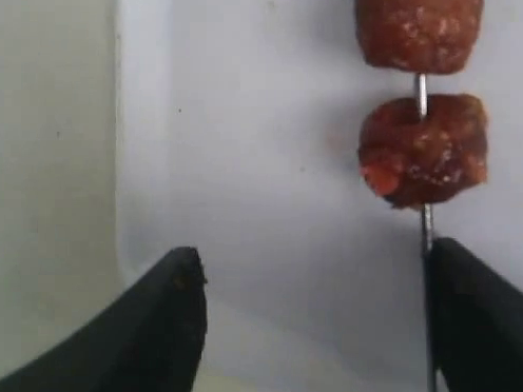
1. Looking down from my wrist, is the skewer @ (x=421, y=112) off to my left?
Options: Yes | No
No
